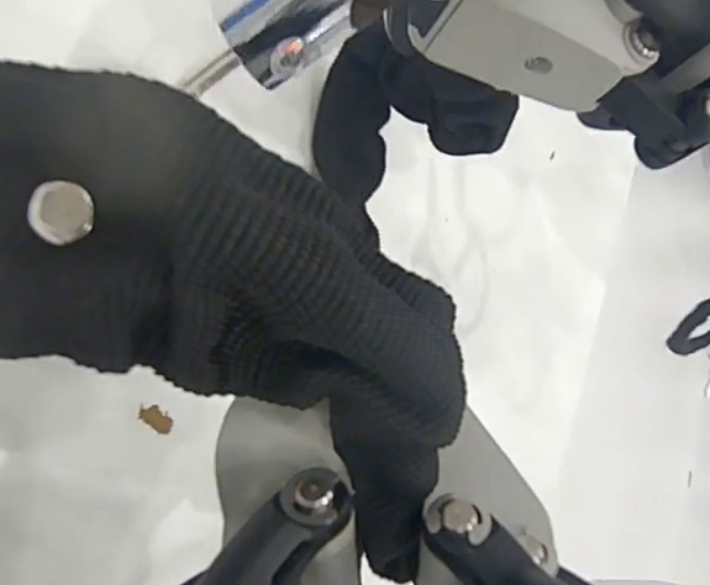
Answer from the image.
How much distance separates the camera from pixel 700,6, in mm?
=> It's 133mm away.
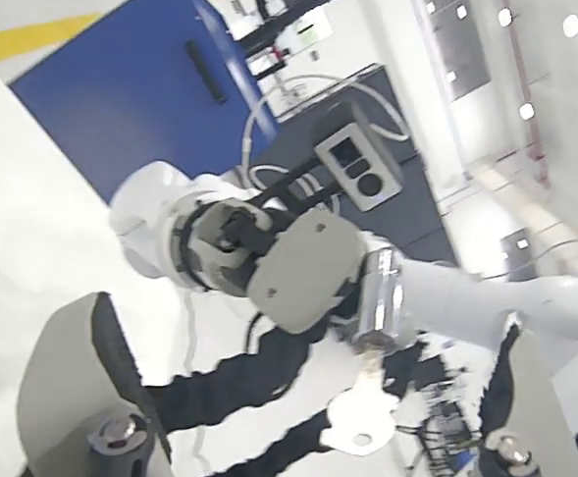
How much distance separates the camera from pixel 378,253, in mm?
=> It's 215mm away.
